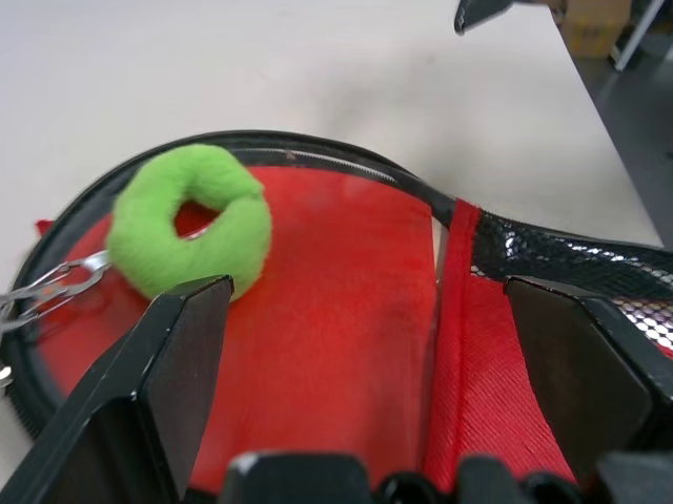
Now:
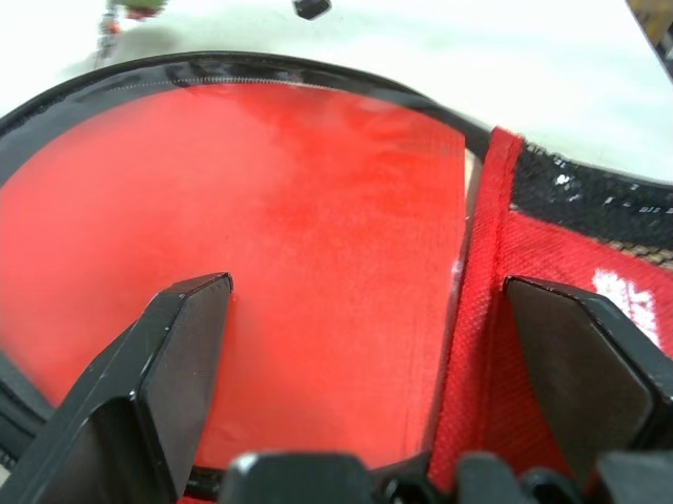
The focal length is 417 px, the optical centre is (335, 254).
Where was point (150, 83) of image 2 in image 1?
hidden
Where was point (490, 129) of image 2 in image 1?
[453, 199]
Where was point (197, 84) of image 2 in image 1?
hidden
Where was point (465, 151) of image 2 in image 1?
[432, 220]
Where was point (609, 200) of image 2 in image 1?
[547, 261]
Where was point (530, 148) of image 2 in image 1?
[486, 216]
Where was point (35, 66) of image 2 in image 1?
[62, 153]
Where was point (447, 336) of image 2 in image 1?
[427, 383]
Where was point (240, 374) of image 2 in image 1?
[274, 423]
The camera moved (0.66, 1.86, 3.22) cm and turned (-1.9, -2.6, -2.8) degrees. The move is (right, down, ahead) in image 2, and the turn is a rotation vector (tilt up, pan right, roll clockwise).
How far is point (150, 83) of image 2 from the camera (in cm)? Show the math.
In image 1: hidden, so can't triangulate
Depth ≈ 15.9 cm
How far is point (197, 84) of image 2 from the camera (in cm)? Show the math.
In image 1: hidden, so can't triangulate
Depth ≈ 16.1 cm
